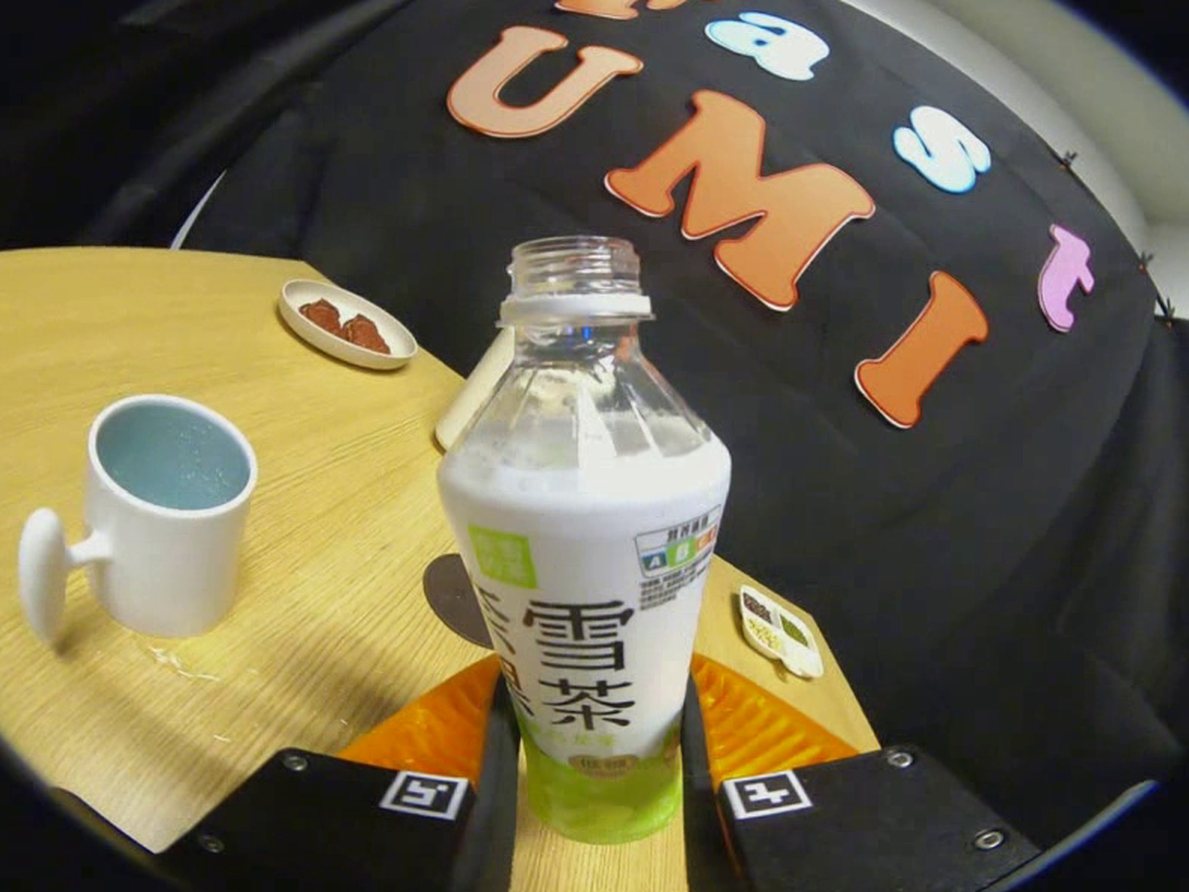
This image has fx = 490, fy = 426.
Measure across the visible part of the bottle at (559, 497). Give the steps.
Real size ~ 5.2 cm
Edges: (440, 472), (719, 532)
Size in pixels = sqrt((719 - 440)**2 + (532 - 472)**2) = 285 px
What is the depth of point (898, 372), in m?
0.696
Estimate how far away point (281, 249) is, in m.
0.764
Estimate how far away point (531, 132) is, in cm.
66.5
